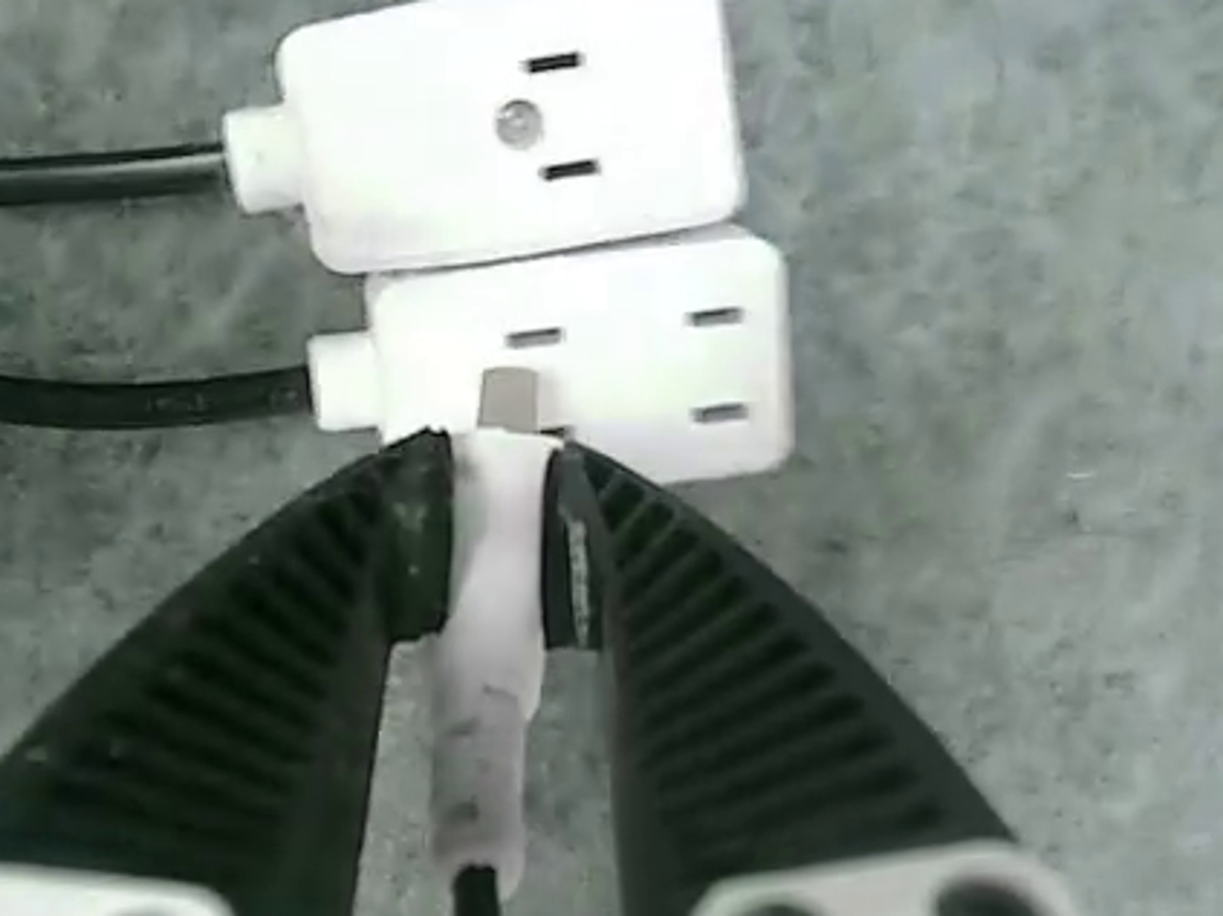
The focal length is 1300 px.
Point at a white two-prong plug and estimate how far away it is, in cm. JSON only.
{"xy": [484, 631], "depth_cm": 12.6}
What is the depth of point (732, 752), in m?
0.091
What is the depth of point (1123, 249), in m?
0.193
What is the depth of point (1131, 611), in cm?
20.6
